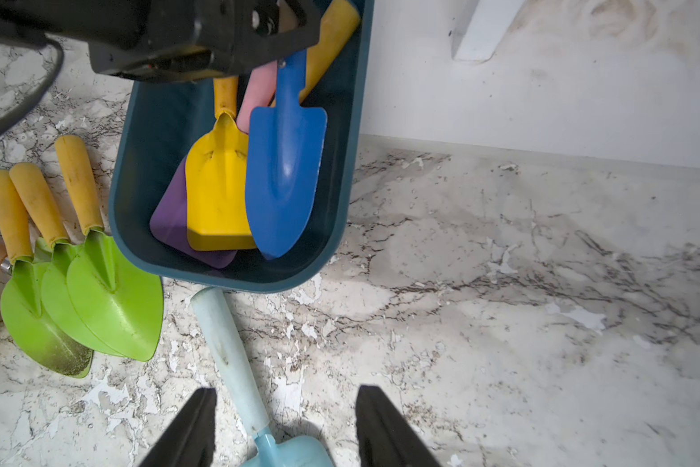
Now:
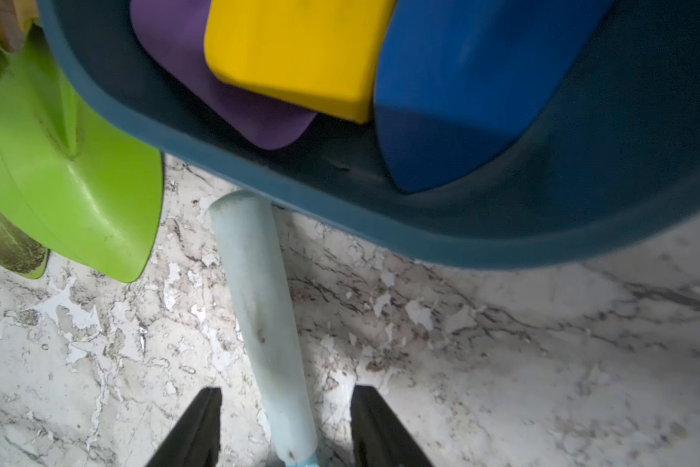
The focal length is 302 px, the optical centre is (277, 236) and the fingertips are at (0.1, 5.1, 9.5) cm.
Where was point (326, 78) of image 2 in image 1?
[235, 228]
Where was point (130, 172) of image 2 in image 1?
[144, 293]
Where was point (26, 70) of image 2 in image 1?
[86, 253]
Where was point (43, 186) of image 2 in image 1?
[95, 312]
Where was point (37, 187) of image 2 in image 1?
[91, 314]
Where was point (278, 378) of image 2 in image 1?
[238, 383]
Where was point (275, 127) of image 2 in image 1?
[222, 258]
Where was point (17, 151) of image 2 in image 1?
[80, 296]
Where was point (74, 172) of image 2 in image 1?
[114, 300]
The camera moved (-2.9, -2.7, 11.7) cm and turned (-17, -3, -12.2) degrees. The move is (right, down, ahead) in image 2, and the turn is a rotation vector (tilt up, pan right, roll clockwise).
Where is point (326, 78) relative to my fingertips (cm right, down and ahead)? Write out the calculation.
In image 1: (235, 228)
Lens distortion: small
Without the rotation = (235, 228) rotated by (17, 3, 12.2) degrees = (262, 128)
Disparity in x = 262 - 326 = -64 px
Pixels from centre = 262 - 277 = -15 px
Depth = (focal length * move right - pixels from centre * move ahead) / disparity = (302 * (-2.9) - (-15) * 11.7) / (-64) = (-875.8 - (-175.5)) / (-64) = -700.3 / (-64) = 10.9 cm
Right of the camera: about 1.8 cm
Down from the camera: about -5.3 cm
Offset = (right, down, depth) - fingertips = (1.8, -5.3, 10.9) - (0.1, 5.1, 9.5) = (1.7, -10.4, 1.4) cm
Would closing now pinch that exact spot? no
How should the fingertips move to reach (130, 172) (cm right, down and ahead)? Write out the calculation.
In image 1: (144, 293)
Lens distortion: small
Without the rotation = (144, 293) rotated by (17, 3, 12.2) degrees = (163, 176)
Disparity in x = 163 - 130 = 33 px
Pixels from centre = 163 - 277 = -114 px
Depth = (focal length * move right - pixels from centre * move ahead) / disparity = (302 * (-2.9) - (-114) * 11.7) / 33 = (-875.8 - (-1333.8)) / 33 = 458 / 33 = 13.9 cm
Right of the camera: about -6.8 cm
Down from the camera: about -2.7 cm
Offset = (right, down, depth) - fingertips = (-6.8, -2.7, 13.9) - (0.1, 5.1, 9.5) = (-6.9, -7.8, 4.4) cm
Would closing now pinch that exact spot? no
